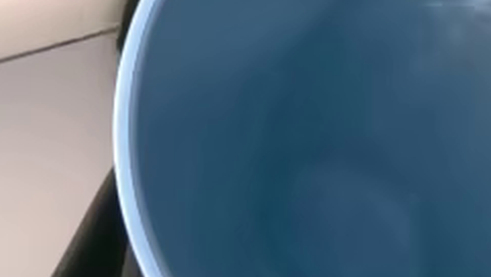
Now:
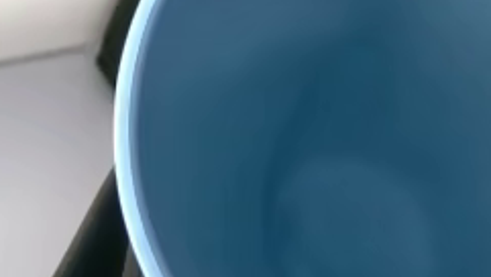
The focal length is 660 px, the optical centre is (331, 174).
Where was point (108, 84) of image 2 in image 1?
hidden
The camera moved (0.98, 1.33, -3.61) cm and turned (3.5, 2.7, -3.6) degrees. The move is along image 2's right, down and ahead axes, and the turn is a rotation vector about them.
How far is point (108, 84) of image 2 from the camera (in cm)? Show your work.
In image 1: hidden, so can't triangulate
Estimated depth ≈ 51.5 cm
